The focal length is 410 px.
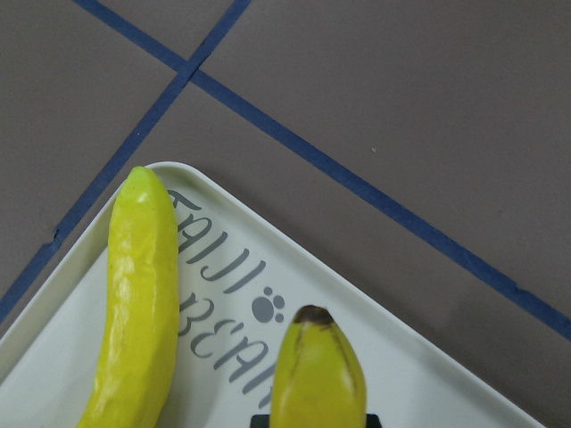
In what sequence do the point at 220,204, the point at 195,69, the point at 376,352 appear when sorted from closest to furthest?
the point at 376,352 < the point at 220,204 < the point at 195,69

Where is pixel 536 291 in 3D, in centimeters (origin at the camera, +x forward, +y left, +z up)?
(22.7, -13.7, -4.1)

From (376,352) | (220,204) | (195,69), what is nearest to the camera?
(376,352)

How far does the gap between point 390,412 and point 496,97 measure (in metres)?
0.191

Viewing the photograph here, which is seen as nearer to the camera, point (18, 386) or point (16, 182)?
point (18, 386)

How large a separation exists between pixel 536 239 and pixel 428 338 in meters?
0.082

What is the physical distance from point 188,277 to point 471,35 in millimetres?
227

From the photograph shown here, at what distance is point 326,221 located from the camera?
244mm

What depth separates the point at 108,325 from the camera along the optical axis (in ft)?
0.697

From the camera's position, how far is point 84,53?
0.915 ft

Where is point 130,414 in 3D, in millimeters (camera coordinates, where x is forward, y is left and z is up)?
(204, 76, -97)

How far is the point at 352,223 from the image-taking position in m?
0.243

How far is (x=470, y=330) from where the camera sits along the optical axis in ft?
0.744

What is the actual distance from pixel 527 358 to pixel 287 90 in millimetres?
205

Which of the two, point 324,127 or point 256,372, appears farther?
point 324,127

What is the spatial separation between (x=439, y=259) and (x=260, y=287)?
0.338ft

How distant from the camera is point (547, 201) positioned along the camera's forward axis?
23.4 centimetres

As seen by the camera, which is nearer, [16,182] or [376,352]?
[376,352]

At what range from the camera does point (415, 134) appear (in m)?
0.248

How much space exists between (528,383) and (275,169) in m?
0.182

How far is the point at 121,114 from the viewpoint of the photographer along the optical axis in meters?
0.268

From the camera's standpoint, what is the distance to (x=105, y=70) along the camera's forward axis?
275 millimetres

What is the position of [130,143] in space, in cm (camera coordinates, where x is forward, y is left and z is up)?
(26.4, 9.9, 4.7)
